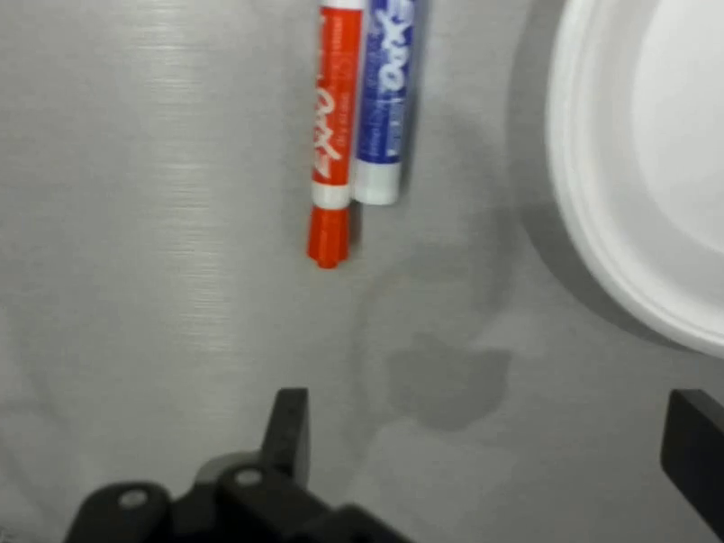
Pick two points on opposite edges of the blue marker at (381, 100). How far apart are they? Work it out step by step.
Physical span ≈ 1.7 cm
Endpoints: (361, 99), (406, 103)
Apparent span = sqrt((406 - 361)^2 + (103 - 99)^2) = 45 px
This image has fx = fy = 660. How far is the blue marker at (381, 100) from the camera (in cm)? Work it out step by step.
Distance = focal length * physical span / apparent span = 660 * 1.7 / 45 = 24.9 cm
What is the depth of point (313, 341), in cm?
31.8
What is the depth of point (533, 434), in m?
0.332
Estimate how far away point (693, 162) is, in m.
0.257
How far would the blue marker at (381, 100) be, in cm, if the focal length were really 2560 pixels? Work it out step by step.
Distance = focal length * physical span / apparent span = 2560 * 1.7 / 45 = 96.7 cm
